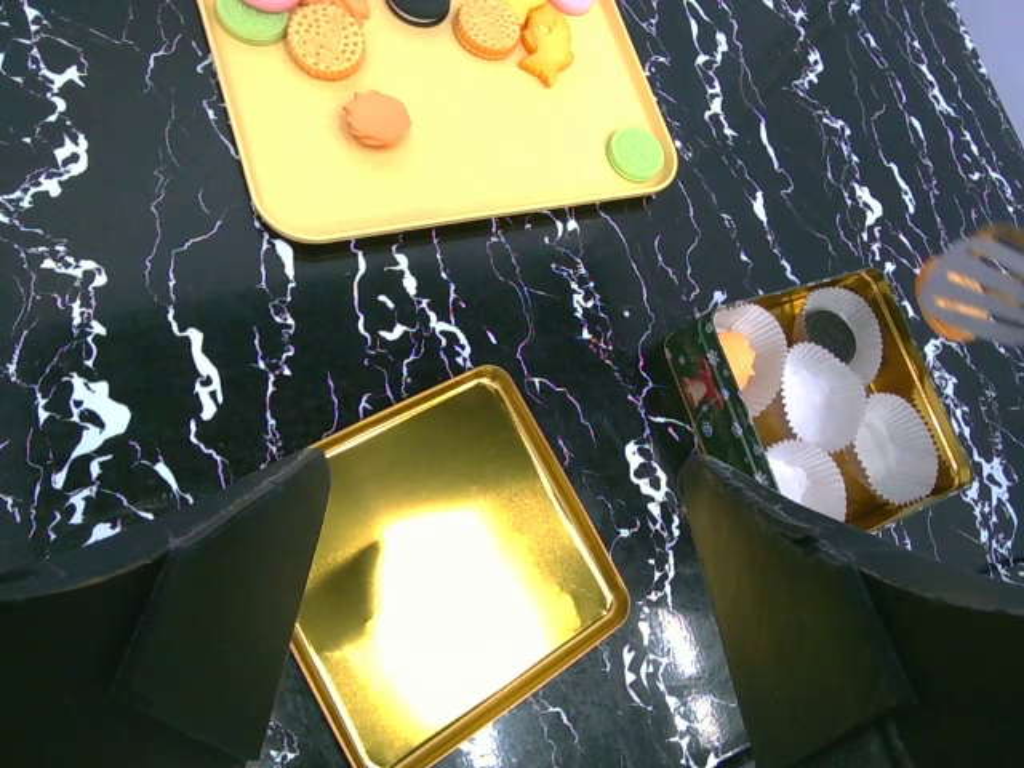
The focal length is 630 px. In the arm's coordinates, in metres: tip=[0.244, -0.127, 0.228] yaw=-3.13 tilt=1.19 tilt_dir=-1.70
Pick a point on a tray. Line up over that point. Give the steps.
Tray: pixel (464, 580)
Going straight down, the gripper lands at: (385, 533)
Offset right in the image ≈ 0.047 m
Offset up in the image ≈ -0.025 m
Image right, in the arm's axes = (cos(yaw), sin(yaw)) = (cos(-3.13), sin(-3.13)) = (-1.000, -0.012)
Image up, in the arm's axes = (-sin(yaw), cos(yaw)) = (0.012, -1.000)
Move = offset right * image right + offset up * image up = 0.047 * (-1.000, -0.012) + (-0.025) * (0.012, -1.000) = (-0.047, 0.024) m
New position = tip + move = (0.244, -0.127) + (-0.047, 0.024) = (0.197, -0.103) m
Length of the move = sqrt((-0.047)^2 + 0.024^2) = 0.053 m
Lined up before the move (within 0.02 m)? 0.053 >= 0.02, so no
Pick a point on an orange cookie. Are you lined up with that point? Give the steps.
Orange cookie: pixel (325, 40)
Going straight down, the gripper lands at: (385, 533)
Offset right in the image ≈ -0.062 m
Offset up in the image ≈ 0.308 m
Image right, in the arm's axes = (cos(yaw), sin(yaw)) = (cos(-3.13), sin(-3.13)) = (-1.000, -0.012)
Image up, in the arm's axes = (-sin(yaw), cos(yaw)) = (0.012, -1.000)
Move = offset right * image right + offset up * image up = -0.062 * (-1.000, -0.012) + 0.308 * (0.012, -1.000) = (0.066, -0.307) m
New position = tip + move = (0.244, -0.127) + (0.066, -0.307) = (0.310, -0.434) m
Length of the move = sqrt(0.066^2 + (-0.307)^2) = 0.314 m
Lined up (within 0.02 m)? 0.314 >= 0.02, so no
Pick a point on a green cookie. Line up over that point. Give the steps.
Green cookie: pixel (634, 151)
Going straight down, the gripper lands at: (385, 533)
Offset right in the image ≈ 0.163 m
Offset up in the image ≈ 0.282 m
Image right, in the arm's axes = (cos(yaw), sin(yaw)) = (cos(-3.13), sin(-3.13)) = (-1.000, -0.012)
Image up, in the arm's axes = (-sin(yaw), cos(yaw)) = (0.012, -1.000)
Move = offset right * image right + offset up * image up = 0.163 * (-1.000, -0.012) + 0.282 * (0.012, -1.000) = (-0.160, -0.284) m
New position = tip + move = (0.244, -0.127) + (-0.160, -0.284) = (0.084, -0.411) m
Length of the move = sqrt((-0.160)^2 + (-0.284)^2) = 0.326 m
Lined up before the move (within 0.02 m)? 0.326 >= 0.02, so no
